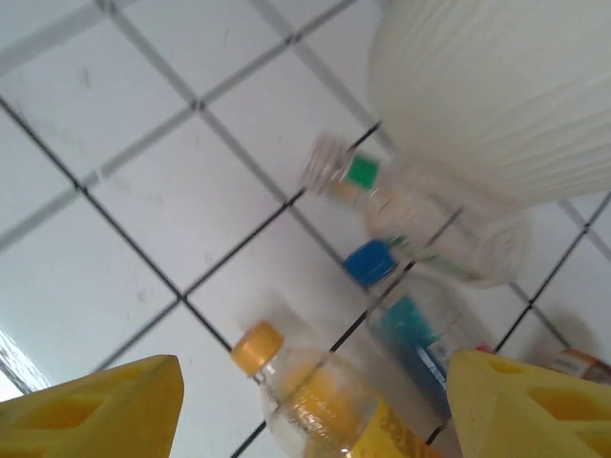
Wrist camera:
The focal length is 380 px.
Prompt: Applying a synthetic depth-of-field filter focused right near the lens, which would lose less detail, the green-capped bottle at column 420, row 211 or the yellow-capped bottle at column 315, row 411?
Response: The yellow-capped bottle

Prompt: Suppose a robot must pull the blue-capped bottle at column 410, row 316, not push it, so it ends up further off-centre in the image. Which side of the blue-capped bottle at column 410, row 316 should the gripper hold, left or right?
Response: Right

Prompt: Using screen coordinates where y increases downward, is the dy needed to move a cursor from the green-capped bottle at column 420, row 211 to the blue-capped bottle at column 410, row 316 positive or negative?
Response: Positive

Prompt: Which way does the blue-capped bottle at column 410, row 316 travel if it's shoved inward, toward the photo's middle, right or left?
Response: Left

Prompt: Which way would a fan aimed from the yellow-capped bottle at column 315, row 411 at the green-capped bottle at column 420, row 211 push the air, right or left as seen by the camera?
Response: Right

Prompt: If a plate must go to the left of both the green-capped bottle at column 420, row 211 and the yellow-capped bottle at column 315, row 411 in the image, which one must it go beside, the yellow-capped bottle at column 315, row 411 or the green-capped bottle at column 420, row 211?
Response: The yellow-capped bottle

